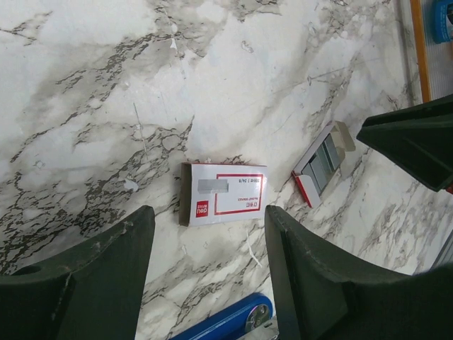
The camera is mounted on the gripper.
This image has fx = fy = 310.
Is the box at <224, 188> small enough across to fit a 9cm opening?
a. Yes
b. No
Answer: a
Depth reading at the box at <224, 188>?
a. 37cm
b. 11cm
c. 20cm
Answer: c
